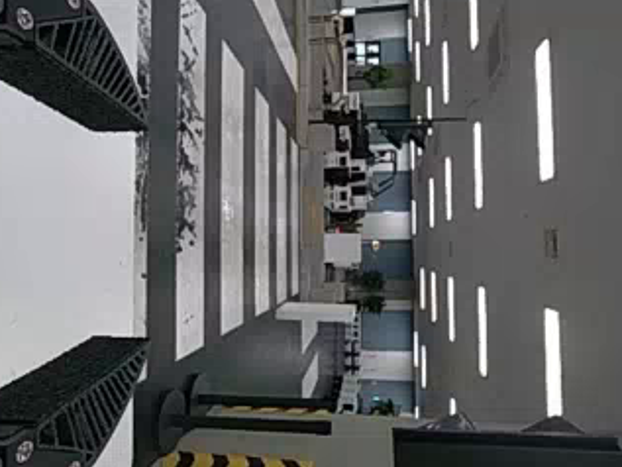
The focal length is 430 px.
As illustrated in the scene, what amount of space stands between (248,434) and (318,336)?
6363 millimetres

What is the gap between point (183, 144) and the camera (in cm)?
251.9

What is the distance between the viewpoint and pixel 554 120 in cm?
376.8

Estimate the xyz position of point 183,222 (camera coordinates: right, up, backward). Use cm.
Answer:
(-75.9, 6.4, -250.7)

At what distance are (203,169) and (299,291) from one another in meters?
3.953

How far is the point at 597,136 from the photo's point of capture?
306.7 centimetres

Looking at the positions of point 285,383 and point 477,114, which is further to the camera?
point 477,114

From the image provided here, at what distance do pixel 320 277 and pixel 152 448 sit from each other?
232.89 inches

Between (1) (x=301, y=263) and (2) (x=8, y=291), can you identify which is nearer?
(2) (x=8, y=291)

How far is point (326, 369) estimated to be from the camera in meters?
10.101

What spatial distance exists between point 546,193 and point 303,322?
4046 mm

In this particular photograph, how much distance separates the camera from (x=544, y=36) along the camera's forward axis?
394.7 cm

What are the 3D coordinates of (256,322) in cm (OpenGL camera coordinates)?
(-52.7, -84.9, -404.2)

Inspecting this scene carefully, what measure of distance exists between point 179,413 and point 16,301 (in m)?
2.157

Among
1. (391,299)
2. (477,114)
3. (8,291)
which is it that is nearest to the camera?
(8,291)

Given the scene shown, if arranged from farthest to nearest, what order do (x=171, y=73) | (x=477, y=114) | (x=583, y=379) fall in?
(x=477, y=114) → (x=583, y=379) → (x=171, y=73)

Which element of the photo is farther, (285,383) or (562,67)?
(285,383)

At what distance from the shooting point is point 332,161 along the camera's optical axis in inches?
364.99

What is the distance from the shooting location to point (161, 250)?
224.8cm

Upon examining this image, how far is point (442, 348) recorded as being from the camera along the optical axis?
30.700 ft

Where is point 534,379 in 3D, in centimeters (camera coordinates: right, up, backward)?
(219.4, -144.0, -423.3)

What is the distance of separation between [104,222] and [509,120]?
5241 mm

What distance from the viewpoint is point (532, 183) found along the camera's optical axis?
4.252m
